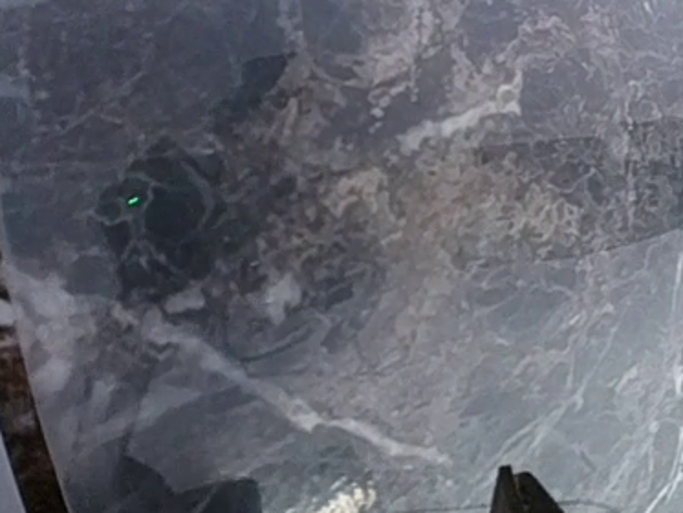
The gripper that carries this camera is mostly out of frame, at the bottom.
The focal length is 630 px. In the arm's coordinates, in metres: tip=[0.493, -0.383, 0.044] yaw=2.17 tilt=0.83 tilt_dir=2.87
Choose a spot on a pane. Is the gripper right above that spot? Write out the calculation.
Pane: pixel (381, 92)
Where the gripper would land: (300, 466)
Error right in the picture ≈ 0.020 m
Error up in the picture ≈ 0.072 m
Picture right, in the arm's axes = (cos(yaw), sin(yaw)) = (cos(2.17), sin(2.17)) = (-0.564, 0.826)
Picture up, in the arm's axes = (-sin(yaw), cos(yaw)) = (-0.826, -0.564)
Move = error right × picture right + error up × picture up = 0.020 × (-0.564, 0.826) + 0.072 × (-0.826, -0.564) = (-0.071, -0.024) m
New position = tip + move = (0.493, -0.383) + (-0.071, -0.024) = (0.422, -0.407) m
Length of the move = √((-0.071)² + (-0.024)²) = 0.075 m
Lined up (within 0.02 m)? 0.075 ≥ 0.02, so no
